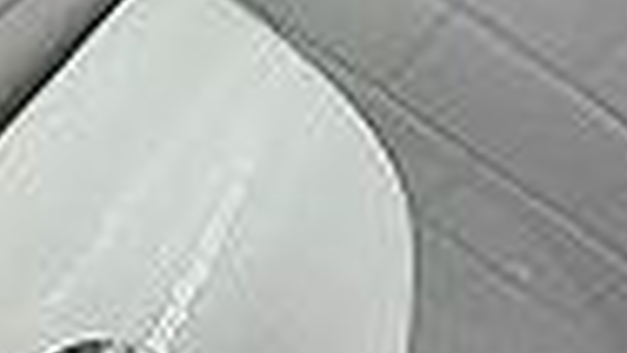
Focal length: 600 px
How far is the point at (x=596, y=176) located from the point at (x=310, y=156)? [cm] Roughly is fine. Answer: The 3D distance between the point at (x=596, y=176) and the point at (x=310, y=156) comes to 19 centimetres.
What distance separates the point at (x=416, y=176) from the point at (x=536, y=136)? [cm] Roughly is fine. Answer: The direct distance between the point at (x=416, y=176) and the point at (x=536, y=136) works out to 9 centimetres.
Depth estimate for the point at (x=310, y=156), please. [cm] Roughly is fine. Answer: Along the camera's viewing axis, the point at (x=310, y=156) is 31 centimetres out.
Is the point at (x=596, y=176) less than 30 centimetres from the camera? (yes/no) Answer: No
